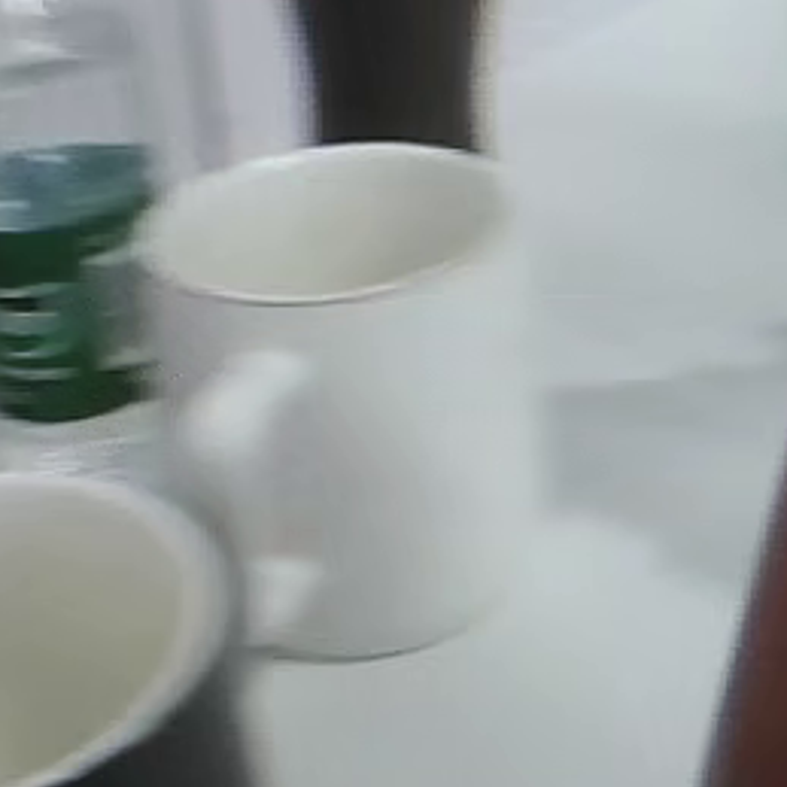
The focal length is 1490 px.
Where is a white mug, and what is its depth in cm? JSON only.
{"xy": [302, 363], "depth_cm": 27.8}
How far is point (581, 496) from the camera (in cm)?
36.3
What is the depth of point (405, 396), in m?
0.28
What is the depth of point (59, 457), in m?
0.36
